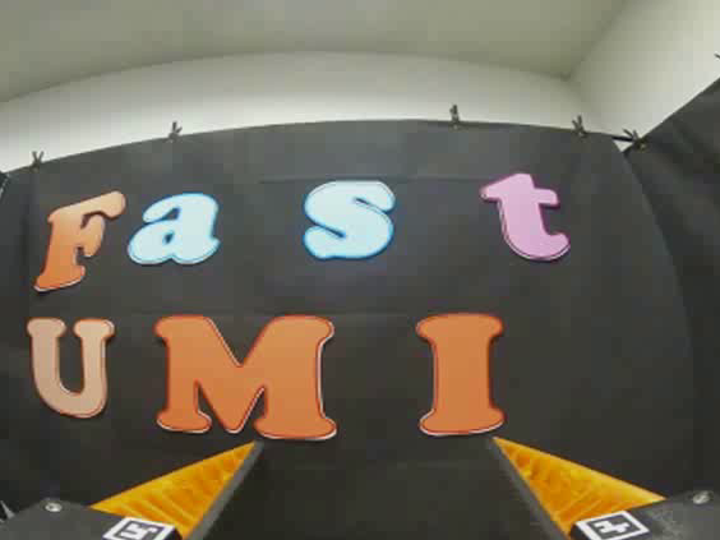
Query: Depth of the spot at (263, 391) from the viewer? (Unit: inches)
Result: 28.2
Query: Depth of the spot at (243, 438) from the viewer? (Unit: inches)
Result: 27.1
Query: What's the spatial distance between the spot at (645, 470) and the spot at (489, 236)? (Unit: inches)
Result: 26.3
Query: depth of the spot at (489, 236)
(Unit: inches)
Result: 31.9
